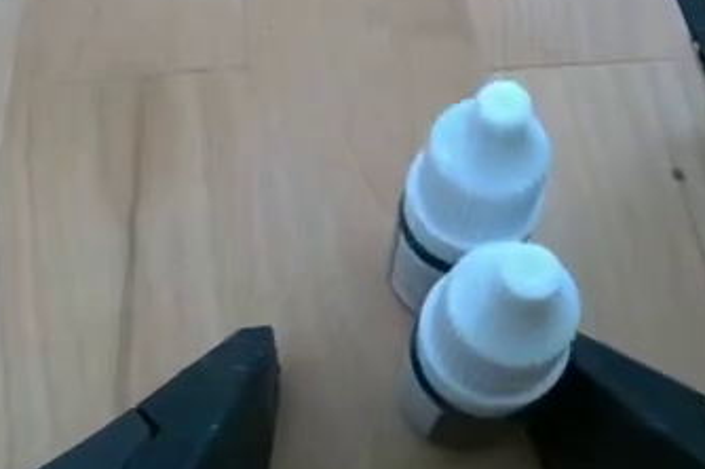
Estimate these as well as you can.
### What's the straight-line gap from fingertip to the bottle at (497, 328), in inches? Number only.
1.6

